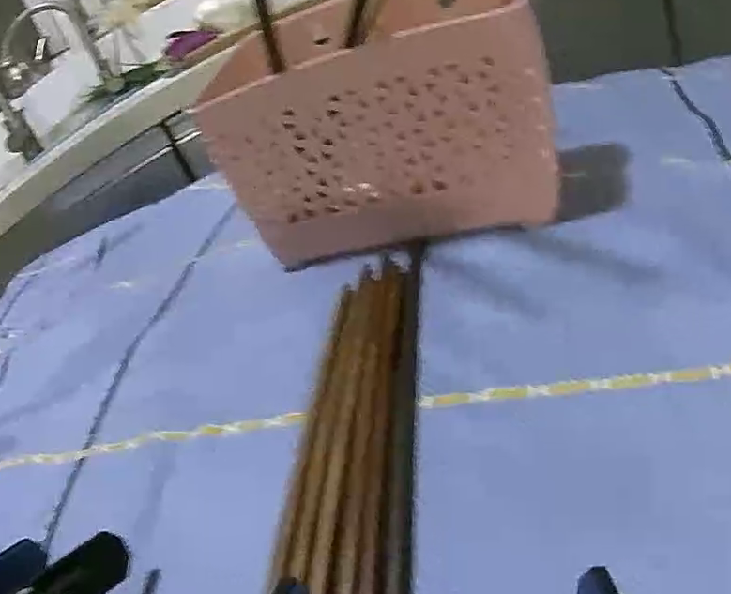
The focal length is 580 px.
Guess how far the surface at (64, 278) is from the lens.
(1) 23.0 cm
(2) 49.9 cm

2

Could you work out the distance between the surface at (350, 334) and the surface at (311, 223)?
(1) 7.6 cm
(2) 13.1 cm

1

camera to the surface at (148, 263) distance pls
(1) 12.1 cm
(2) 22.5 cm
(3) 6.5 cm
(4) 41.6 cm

4

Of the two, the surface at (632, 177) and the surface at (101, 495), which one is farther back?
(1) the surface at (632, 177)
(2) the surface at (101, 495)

1

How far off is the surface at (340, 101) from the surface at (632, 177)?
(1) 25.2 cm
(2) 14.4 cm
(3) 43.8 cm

2

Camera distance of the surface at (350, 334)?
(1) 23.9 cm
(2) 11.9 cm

1

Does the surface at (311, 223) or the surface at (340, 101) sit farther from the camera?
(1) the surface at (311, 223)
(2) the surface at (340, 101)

1

